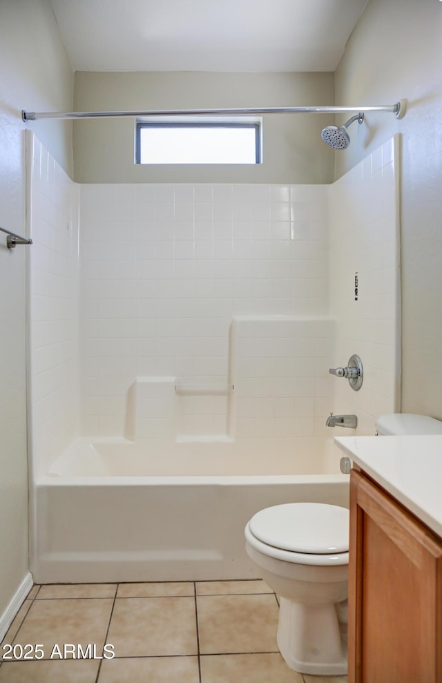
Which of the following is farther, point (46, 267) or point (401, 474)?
point (46, 267)

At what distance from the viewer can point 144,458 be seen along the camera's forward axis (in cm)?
280

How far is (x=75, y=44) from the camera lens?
2.63m

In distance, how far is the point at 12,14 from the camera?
187 centimetres

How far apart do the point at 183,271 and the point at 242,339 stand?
54cm

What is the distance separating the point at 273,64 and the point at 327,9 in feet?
1.68

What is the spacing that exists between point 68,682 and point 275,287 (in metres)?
2.13

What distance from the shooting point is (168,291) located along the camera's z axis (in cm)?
286

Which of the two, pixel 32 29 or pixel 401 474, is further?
pixel 32 29

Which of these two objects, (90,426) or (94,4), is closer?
(94,4)

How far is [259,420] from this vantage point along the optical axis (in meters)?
2.80

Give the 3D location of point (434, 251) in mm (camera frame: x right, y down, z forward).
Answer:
(773, -328, 1729)

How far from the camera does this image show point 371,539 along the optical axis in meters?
1.00

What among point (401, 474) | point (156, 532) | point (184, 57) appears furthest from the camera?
point (184, 57)

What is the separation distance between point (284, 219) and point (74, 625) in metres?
2.29

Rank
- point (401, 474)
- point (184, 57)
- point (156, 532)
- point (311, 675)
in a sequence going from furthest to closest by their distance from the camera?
point (184, 57)
point (156, 532)
point (311, 675)
point (401, 474)

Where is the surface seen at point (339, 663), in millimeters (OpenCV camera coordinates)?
(379, 1031, 1526)

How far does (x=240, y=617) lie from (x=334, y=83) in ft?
9.58

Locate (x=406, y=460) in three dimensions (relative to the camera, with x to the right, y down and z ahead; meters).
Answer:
(0.40, 0.26, 1.03)

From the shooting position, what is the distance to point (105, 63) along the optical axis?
2.80m

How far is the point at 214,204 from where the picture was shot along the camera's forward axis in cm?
286

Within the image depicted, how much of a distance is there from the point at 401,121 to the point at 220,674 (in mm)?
2158

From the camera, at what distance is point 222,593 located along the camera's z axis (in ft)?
6.42
